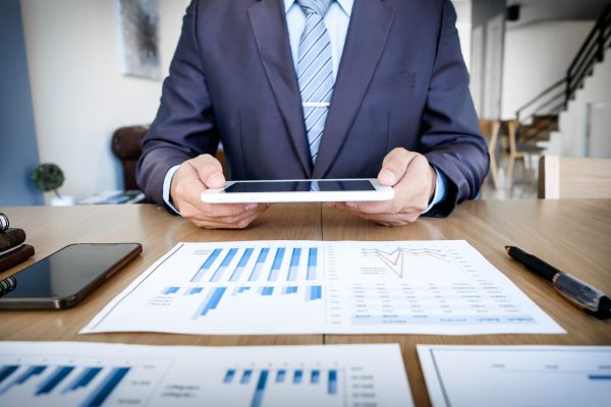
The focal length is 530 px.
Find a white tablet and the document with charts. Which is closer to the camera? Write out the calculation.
White tablet: at (299, 191), depth: about 46.4 cm
Document with charts: at (322, 290), depth: about 38.8 cm
Comparison: 38.8 < 46.4
Closer to the camera: document with charts
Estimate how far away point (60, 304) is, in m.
0.367
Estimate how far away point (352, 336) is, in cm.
33.2
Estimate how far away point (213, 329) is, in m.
0.342
